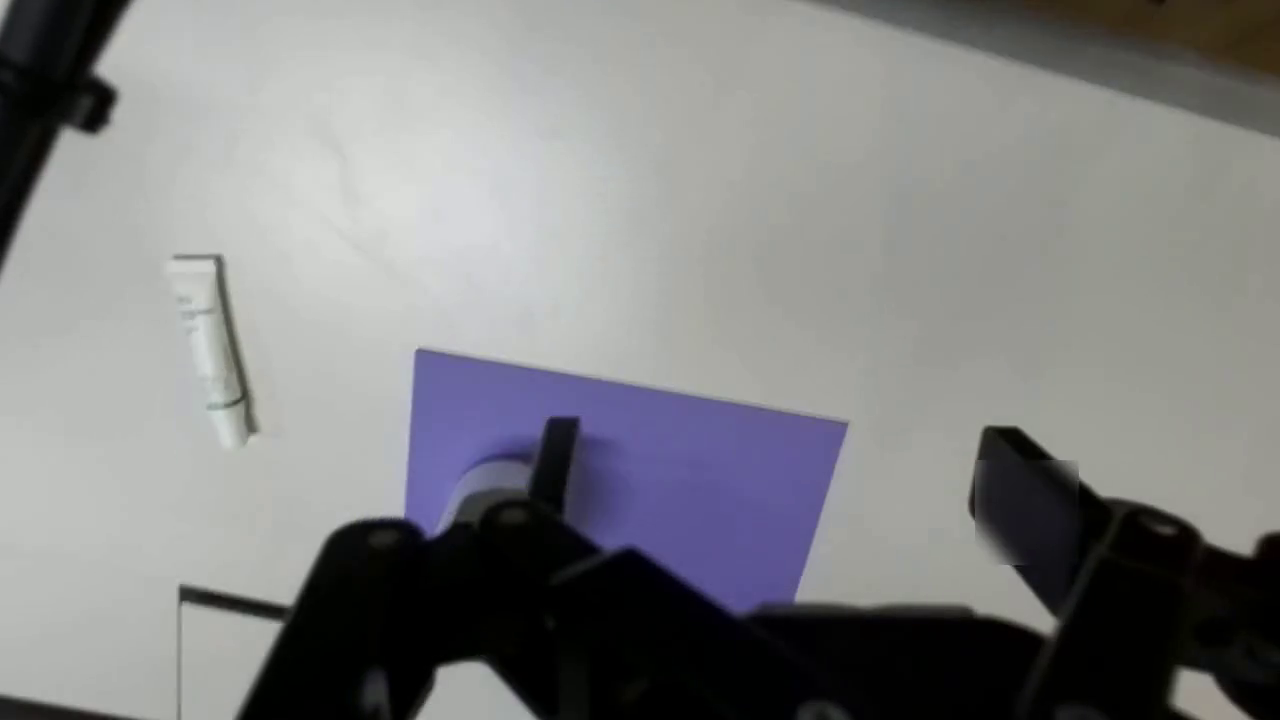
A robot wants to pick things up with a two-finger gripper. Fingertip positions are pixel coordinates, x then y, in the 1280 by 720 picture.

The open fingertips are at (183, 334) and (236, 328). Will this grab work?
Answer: Yes

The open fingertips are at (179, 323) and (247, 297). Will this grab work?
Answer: No

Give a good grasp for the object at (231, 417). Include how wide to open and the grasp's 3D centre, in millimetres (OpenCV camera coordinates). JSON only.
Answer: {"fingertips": [[186, 383], [269, 371]], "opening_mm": 63, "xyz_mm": [-303, 10, 535]}

